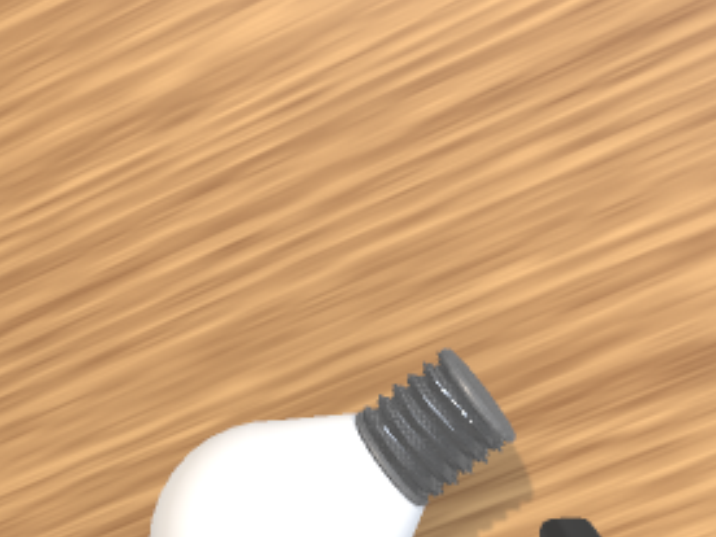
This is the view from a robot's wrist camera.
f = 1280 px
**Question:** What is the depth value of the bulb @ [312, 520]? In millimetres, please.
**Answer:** 268 mm.

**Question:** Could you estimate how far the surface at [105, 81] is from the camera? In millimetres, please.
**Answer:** 320 mm.

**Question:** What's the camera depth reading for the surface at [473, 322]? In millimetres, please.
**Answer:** 313 mm.

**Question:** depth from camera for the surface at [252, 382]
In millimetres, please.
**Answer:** 319 mm.

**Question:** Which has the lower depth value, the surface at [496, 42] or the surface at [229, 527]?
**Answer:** The surface at [229, 527].

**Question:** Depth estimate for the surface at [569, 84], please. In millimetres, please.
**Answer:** 307 mm.

